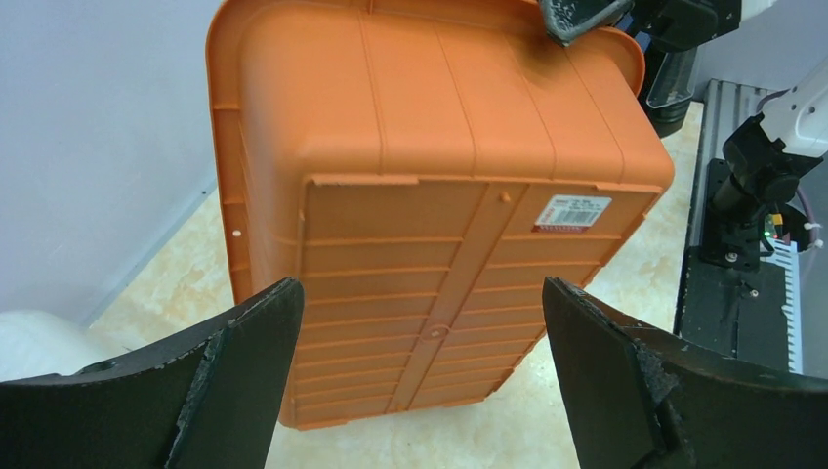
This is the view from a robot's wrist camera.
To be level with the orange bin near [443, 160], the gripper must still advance 0.06 meters.
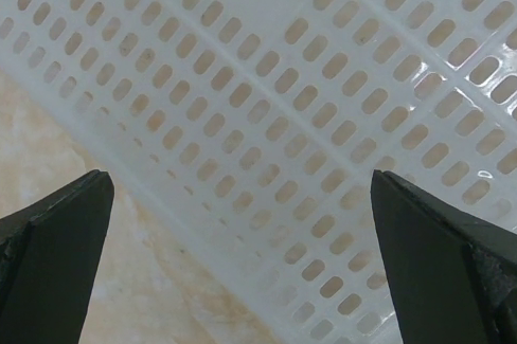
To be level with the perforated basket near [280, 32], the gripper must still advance 0.05 meters.
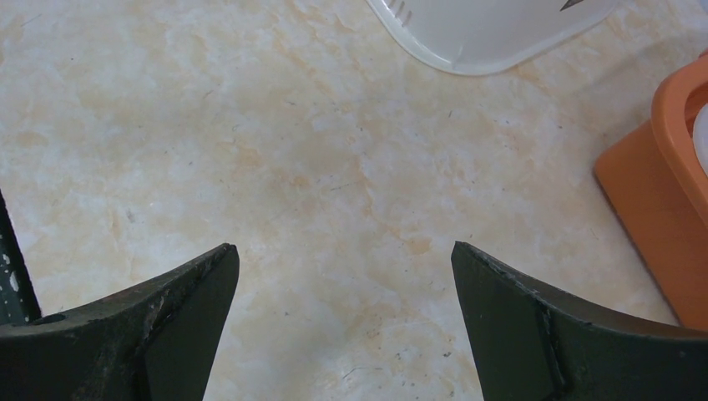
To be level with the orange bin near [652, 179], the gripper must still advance 0.11 meters.
